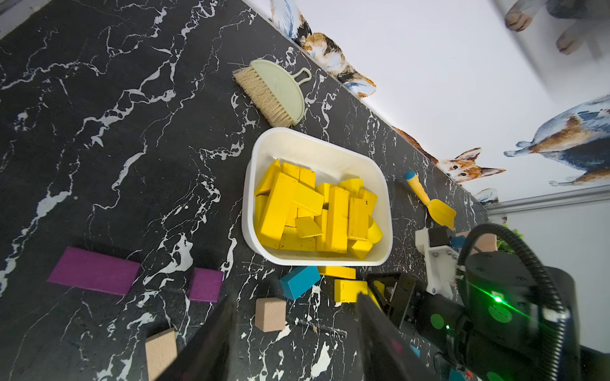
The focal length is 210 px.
(1) How far is the white tray at <316, 145> from my fingertips? In inches, please.
Solution: Looks like 10 inches.
